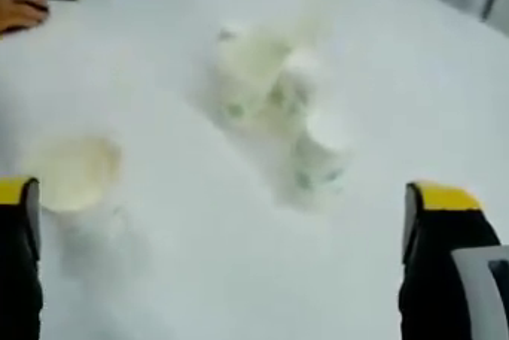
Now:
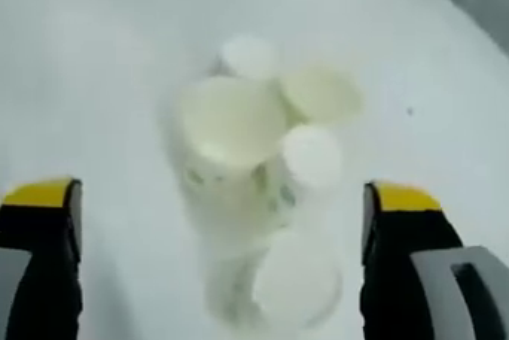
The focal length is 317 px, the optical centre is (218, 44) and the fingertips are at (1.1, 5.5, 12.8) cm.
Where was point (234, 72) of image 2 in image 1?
[235, 36]
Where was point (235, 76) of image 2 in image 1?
[238, 38]
